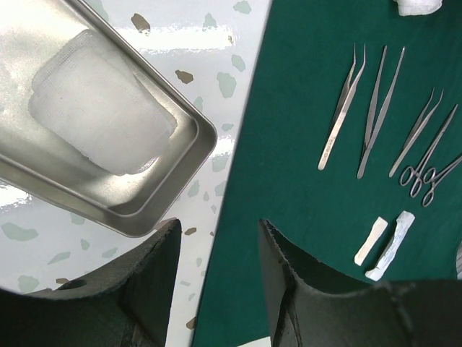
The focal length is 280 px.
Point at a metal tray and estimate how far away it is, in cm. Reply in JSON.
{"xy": [39, 163], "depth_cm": 15.9}
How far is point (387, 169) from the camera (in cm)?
34.9
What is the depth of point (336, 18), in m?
0.233
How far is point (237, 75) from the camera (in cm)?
20.6
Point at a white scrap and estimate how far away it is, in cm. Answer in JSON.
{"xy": [405, 220], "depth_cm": 41.3}
